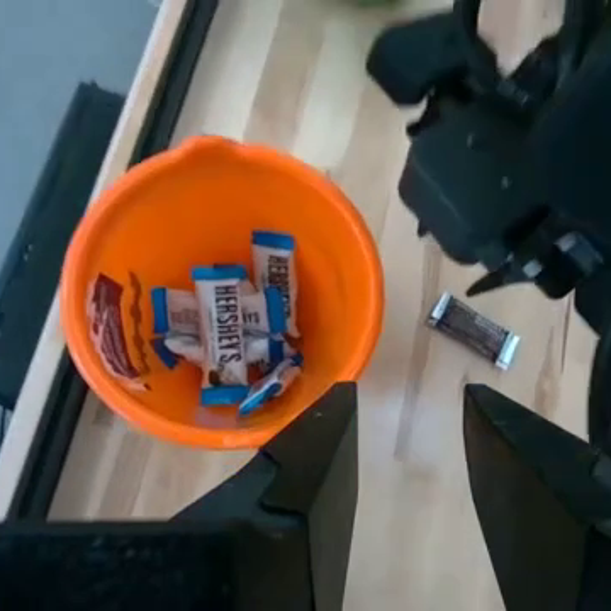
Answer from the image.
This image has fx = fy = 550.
For alignment with the round orange plastic bucket at column 175, row 218, would you move the gripper left or right? Answer in a sentence.
To line up with the round orange plastic bucket at column 175, row 218, the gripper must shift left.
